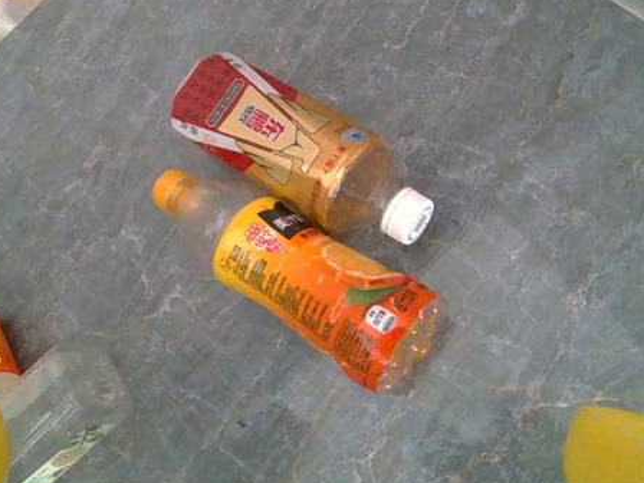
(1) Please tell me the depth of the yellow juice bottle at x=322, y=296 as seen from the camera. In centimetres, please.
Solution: Roughly 30.2 cm.
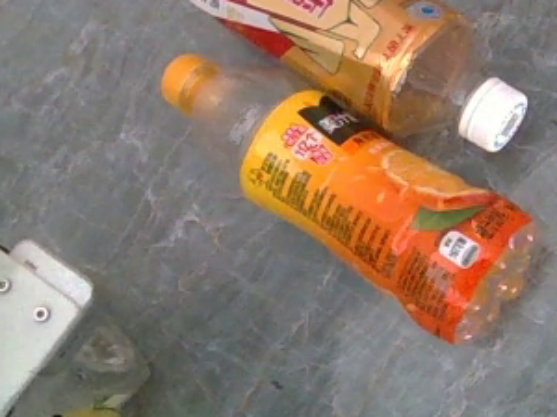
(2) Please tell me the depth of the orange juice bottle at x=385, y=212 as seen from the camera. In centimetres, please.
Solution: Roughly 29.7 cm.
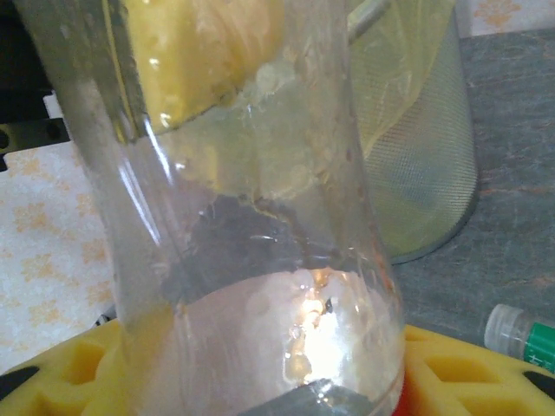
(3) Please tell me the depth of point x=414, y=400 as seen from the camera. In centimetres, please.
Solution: Roughly 5.8 cm.
